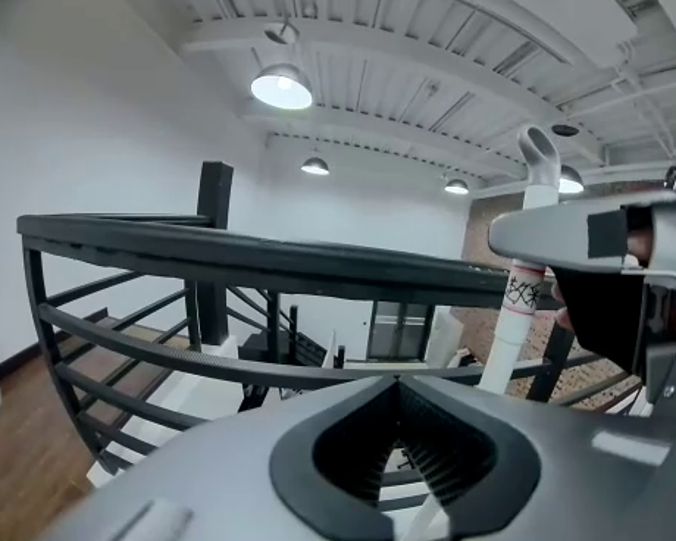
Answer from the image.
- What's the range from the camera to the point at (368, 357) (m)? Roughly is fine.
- About 6.4 m
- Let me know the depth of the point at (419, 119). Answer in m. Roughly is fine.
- About 3.1 m
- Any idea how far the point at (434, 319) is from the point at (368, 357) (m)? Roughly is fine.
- About 2.4 m
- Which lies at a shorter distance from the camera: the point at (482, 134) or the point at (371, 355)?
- The point at (482, 134)
